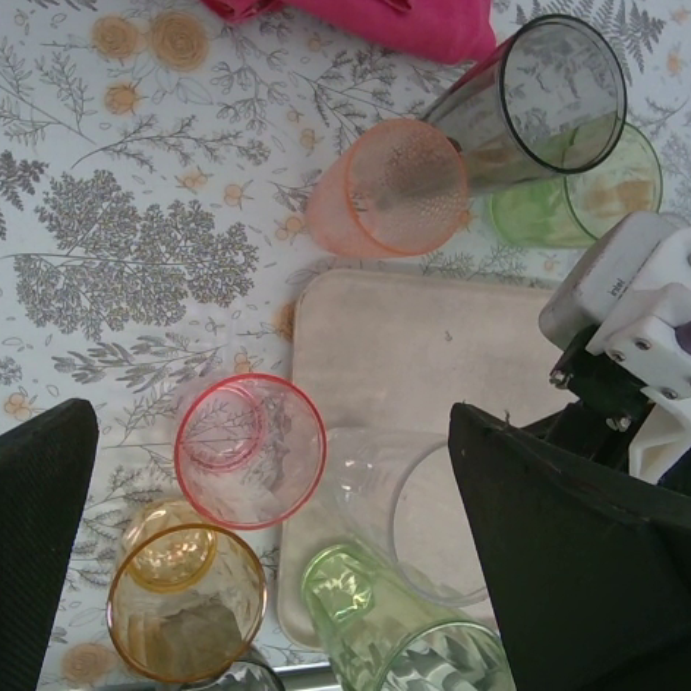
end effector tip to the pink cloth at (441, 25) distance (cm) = 37.3
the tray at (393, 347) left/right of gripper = right
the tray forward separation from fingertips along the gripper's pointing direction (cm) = 18.9
